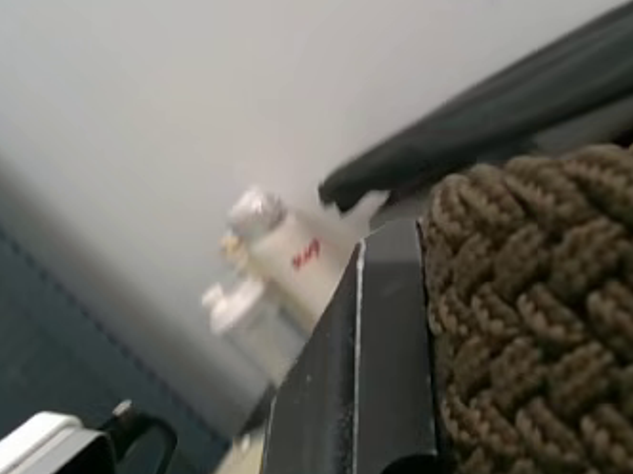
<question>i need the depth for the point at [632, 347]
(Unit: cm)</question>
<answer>6.2 centimetres.</answer>
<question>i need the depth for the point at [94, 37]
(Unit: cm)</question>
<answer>91.9 centimetres.</answer>
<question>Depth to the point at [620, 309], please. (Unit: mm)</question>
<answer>62 millimetres.</answer>
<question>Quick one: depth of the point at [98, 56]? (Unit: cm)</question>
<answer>93.0 centimetres.</answer>
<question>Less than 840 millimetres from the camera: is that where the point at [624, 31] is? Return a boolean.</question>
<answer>True</answer>
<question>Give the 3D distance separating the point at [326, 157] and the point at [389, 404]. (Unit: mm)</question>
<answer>805 millimetres.</answer>
